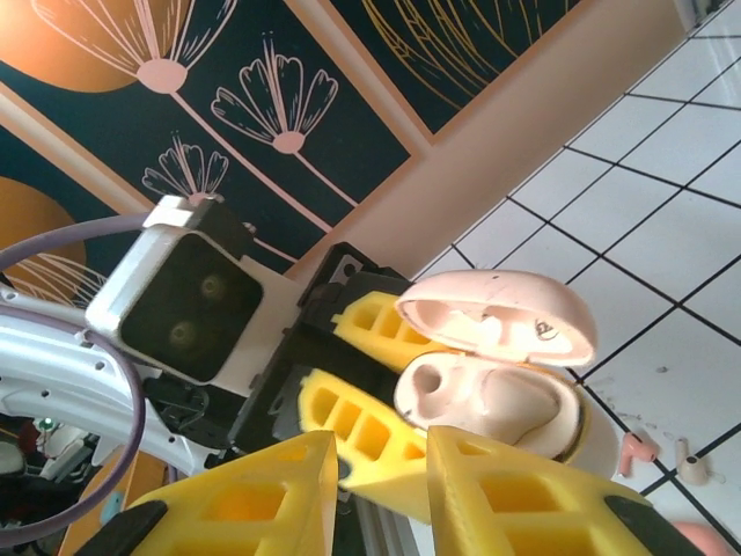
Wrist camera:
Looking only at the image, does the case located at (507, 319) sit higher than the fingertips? yes
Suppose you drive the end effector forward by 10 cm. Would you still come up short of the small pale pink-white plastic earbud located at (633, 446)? yes
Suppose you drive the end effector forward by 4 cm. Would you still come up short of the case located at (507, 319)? no
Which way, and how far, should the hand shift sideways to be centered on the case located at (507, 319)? 3.1 cm to the right
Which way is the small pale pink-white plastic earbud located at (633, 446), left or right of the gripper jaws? right
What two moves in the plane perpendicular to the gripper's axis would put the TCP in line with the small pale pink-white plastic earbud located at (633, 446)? 18.3 cm to the right, then 17.3 cm down
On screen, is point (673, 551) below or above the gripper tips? below
